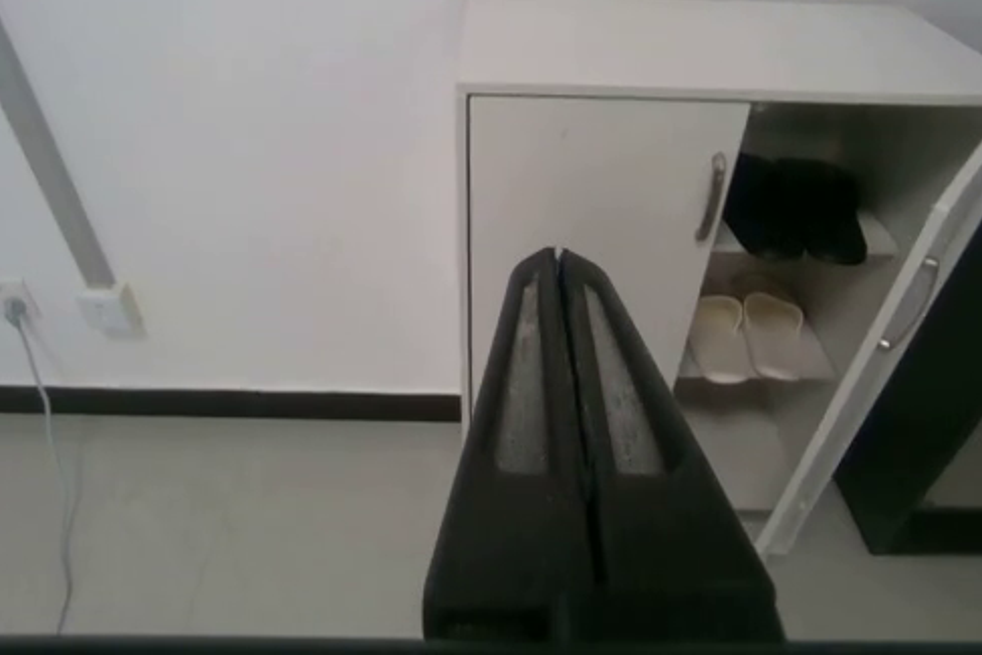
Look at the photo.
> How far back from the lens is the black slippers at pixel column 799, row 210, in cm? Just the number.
82
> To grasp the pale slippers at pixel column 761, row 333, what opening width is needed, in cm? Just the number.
8
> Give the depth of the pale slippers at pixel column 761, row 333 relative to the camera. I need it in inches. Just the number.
38
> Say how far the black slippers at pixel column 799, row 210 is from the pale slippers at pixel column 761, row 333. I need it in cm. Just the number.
22
